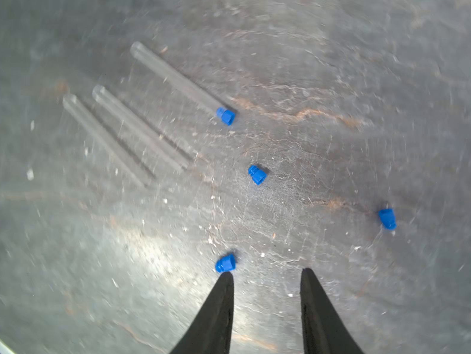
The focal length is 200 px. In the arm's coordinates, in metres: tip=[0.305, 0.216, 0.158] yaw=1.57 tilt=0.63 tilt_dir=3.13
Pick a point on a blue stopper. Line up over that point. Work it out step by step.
Blue stopper: pixel (257, 174)
Spot straight below the gripper: (263, 241)
Error right in the image ≈ -0.008 m
Error up in the image ≈ 0.073 m
Image right, in the arm's axes = (cos(yaw), sin(yaw)) = (cos(1.57), sin(1.57)) = (0.001, 1.000)
Image up, in the arm's axes = (-sin(yaw), cos(yaw)) = (-1.000, 0.001)
Move = error right × image right + error up × image up = -0.008 × (0.001, 1.000) + 0.073 × (-1.000, 0.001) = (-0.073, -0.008) m
Target = tip + move = (0.305, 0.216) + (-0.073, -0.008) = (0.232, 0.208) m
Distance to move = √((-0.073)² + (-0.008)²) = 0.073 m
Lined up already (within 0.02 m)? 0.073 ≥ 0.02, so no
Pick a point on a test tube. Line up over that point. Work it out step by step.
Test tube: pixel (142, 54)
Spot straight below the gripper: (263, 241)
Error right in the image ≈ -0.162 m
Error up in the image ≈ 0.221 m
Image right, in the arm's axes = (cos(yaw), sin(yaw)) = (cos(1.57), sin(1.57)) = (0.001, 1.000)
Image up, in the arm's axes = (-sin(yaw), cos(yaw)) = (-1.000, 0.001)
Move = error right × image right + error up × image up = -0.162 × (0.001, 1.000) + 0.221 × (-1.000, 0.001) = (-0.221, -0.162) m
Target = tip + move = (0.305, 0.216) + (-0.221, -0.162) = (0.084, 0.054) m
Distance to move = √((-0.221)² + (-0.162)²) = 0.274 m
Lined up already (within 0.02 m)? 0.274 ≥ 0.02, so no
